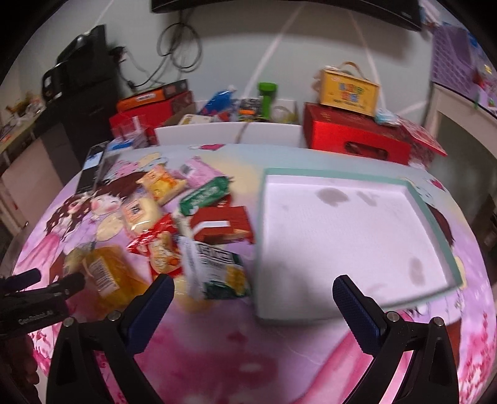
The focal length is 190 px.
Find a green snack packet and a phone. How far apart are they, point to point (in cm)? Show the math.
Green snack packet: pixel (214, 190), depth ≈ 24.8 cm
Phone: pixel (93, 163), depth ≈ 35.0 cm
Difference in the image plane ≈ 37.1 cm
Depth difference = 35.0 - 24.8 = 10.2 cm
Total distance = sqrt(difference in the image plane^2 + depth difference^2) = sqrt(37.1^2 + 10.2^2) = 38.5 cm
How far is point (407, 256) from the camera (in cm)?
20.1
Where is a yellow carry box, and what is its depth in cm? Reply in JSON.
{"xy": [342, 90], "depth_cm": 47.2}
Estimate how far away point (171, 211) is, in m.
0.279
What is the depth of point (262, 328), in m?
0.166
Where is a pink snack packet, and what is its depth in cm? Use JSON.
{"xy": [195, 171], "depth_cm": 29.6}
